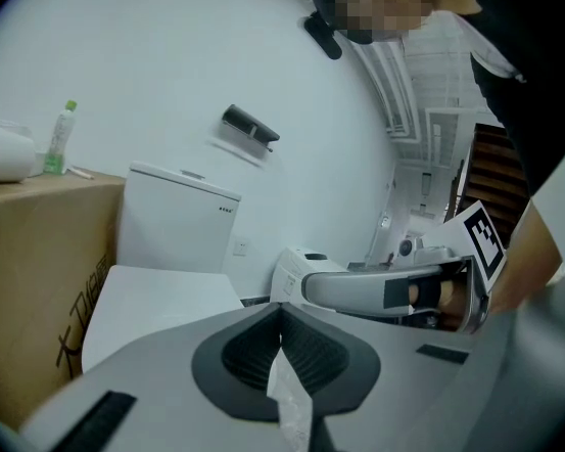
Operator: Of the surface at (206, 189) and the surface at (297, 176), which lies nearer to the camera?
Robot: the surface at (206, 189)
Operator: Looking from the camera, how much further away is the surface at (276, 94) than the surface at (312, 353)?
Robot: 670 millimeters
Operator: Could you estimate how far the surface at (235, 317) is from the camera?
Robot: 78 millimeters
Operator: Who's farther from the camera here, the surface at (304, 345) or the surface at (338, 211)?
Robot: the surface at (338, 211)
